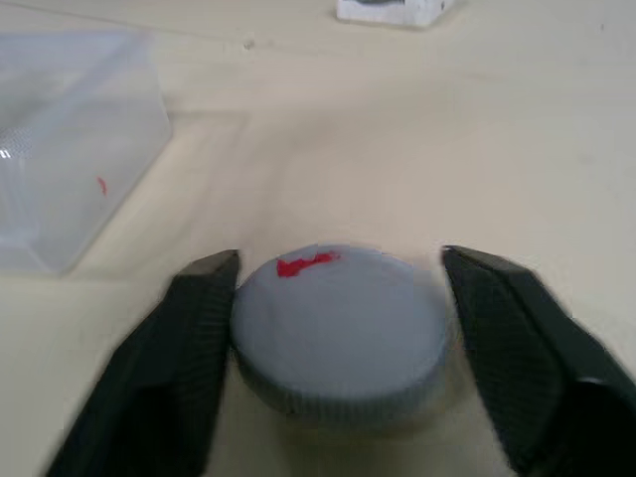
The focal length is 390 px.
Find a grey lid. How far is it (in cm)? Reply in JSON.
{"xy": [338, 333], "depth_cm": 8.1}
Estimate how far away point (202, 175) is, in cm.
17.7
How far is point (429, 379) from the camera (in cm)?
7.6
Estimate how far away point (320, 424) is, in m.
0.075
